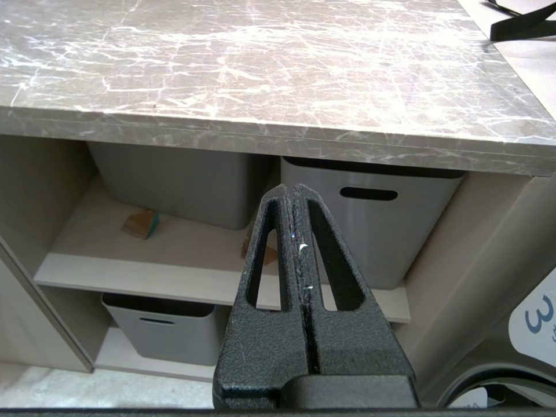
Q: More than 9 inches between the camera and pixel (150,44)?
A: Yes.
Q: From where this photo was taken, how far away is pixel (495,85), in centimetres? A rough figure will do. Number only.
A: 42
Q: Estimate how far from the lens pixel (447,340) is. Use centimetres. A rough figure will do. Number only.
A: 63
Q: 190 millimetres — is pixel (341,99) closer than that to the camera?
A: No.
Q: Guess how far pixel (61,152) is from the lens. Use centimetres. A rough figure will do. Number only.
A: 75
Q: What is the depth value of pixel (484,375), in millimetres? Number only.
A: 436
